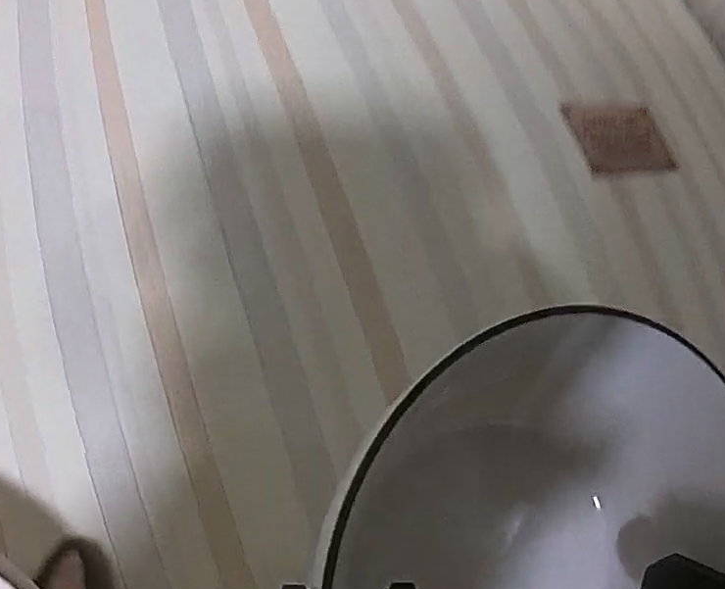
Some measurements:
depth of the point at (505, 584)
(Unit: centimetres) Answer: approx. 14.0 centimetres
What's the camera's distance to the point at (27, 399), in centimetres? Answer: approx. 22.0 centimetres
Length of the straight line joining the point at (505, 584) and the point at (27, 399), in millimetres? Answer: approx. 198 millimetres
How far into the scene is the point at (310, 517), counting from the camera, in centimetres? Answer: approx. 22.9 centimetres
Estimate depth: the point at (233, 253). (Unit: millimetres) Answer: approx. 260 millimetres
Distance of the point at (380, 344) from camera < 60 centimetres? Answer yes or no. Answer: yes
